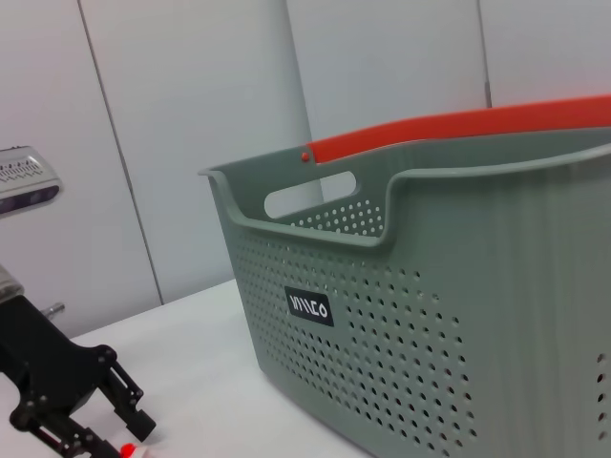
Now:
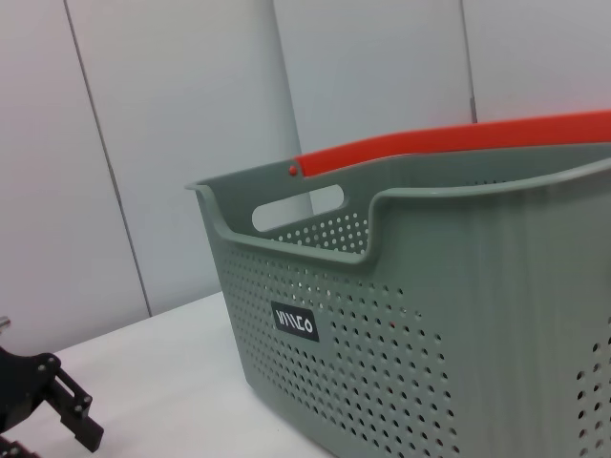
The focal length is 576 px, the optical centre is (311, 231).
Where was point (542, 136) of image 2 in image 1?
[559, 120]
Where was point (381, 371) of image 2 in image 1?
[397, 355]
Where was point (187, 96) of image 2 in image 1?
[198, 84]
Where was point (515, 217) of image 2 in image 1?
[536, 196]
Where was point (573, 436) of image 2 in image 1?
[593, 419]
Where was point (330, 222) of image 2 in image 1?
[342, 209]
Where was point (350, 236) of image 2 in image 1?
[363, 222]
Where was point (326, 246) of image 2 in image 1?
[338, 233]
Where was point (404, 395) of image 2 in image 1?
[420, 379]
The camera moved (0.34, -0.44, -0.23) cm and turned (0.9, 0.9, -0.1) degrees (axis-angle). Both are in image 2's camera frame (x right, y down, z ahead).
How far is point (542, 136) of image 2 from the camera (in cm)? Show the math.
Match in image 1: (559, 120)
Lens distortion: small
With the camera's turn undone = (559, 120) rotated by (-0.9, -0.9, 0.1) degrees = (548, 130)
Shift in x = 548 - 542 = 6 px, too small to triangulate
Depth by eye ≈ 47.1 cm
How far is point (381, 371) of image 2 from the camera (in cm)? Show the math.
Match in image 1: (397, 355)
Lens distortion: small
With the camera's turn undone = (397, 355) rotated by (-0.9, -0.9, 0.1) degrees = (388, 364)
Shift in x = 388 - 381 = 7 px, too small to triangulate
Depth by eye ≈ 31.9 cm
